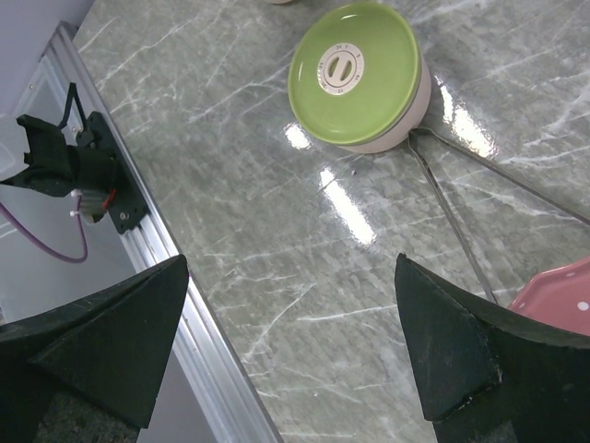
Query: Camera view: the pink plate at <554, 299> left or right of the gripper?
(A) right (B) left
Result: A
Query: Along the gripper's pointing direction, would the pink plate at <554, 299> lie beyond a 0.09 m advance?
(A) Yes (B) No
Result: B
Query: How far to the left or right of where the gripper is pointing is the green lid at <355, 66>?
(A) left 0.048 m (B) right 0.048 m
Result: B
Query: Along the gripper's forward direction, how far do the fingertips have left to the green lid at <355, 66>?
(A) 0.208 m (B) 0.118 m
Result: A
